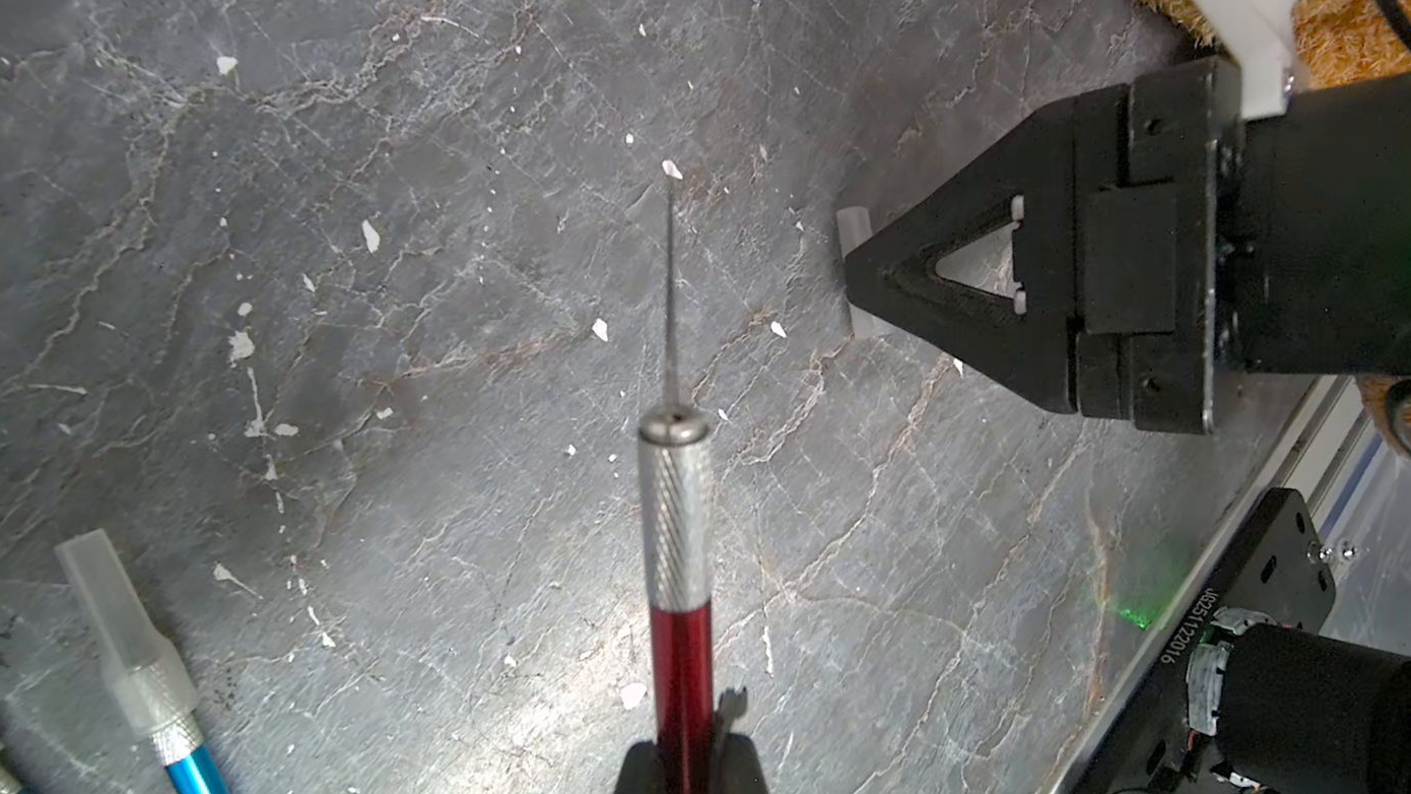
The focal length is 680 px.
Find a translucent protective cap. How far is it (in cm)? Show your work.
Location: (147, 676)
Endpoints: (72, 539), (171, 723)
Span in pixels = sqrt((171 - 72)**2 + (723 - 539)**2) = 209 px
True span ~ 3.9 cm
Depth = focal length * true span / span in pixels = 680 * 3.9 / 209 = 12.7 cm
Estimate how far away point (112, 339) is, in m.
0.144
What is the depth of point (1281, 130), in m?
0.129
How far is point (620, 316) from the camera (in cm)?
19.2
